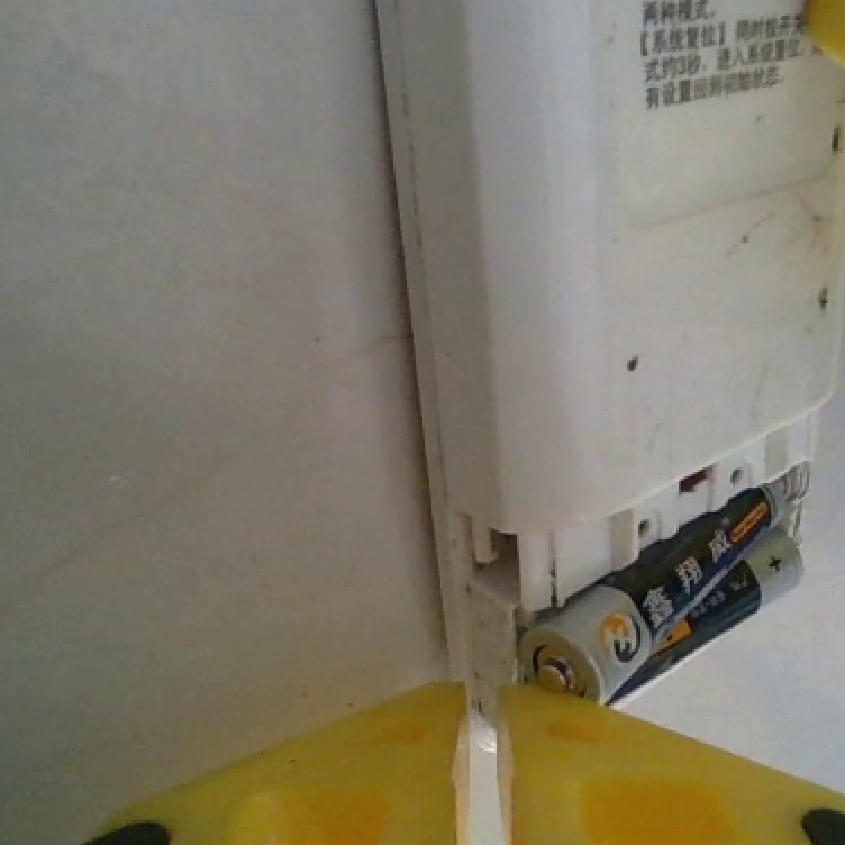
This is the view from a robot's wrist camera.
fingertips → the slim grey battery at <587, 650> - 1.6 cm
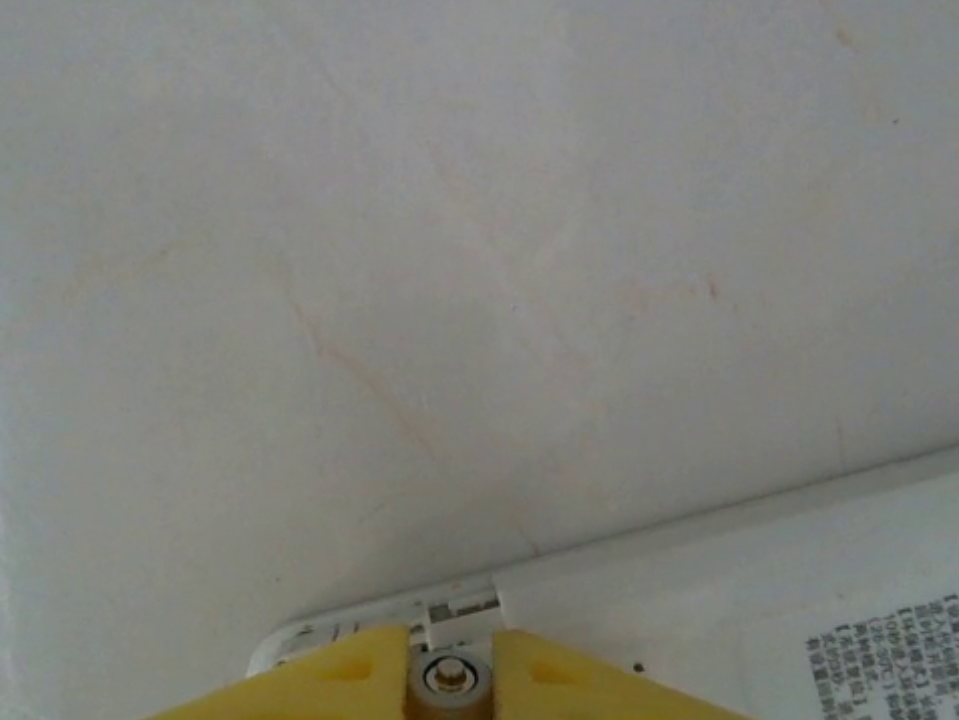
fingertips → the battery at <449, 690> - 1.7 cm
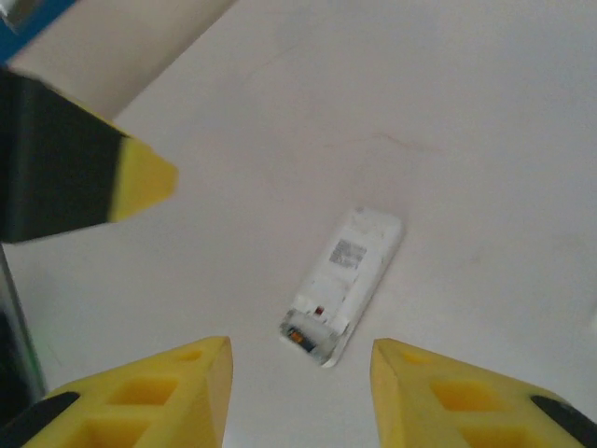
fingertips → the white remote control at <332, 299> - 18.8 cm
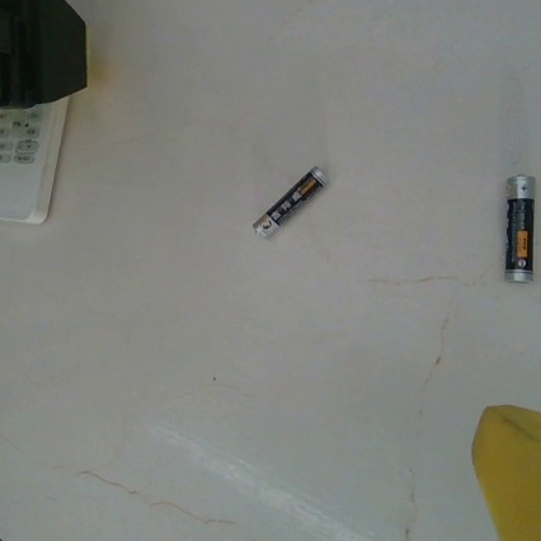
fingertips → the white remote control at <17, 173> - 27.1 cm
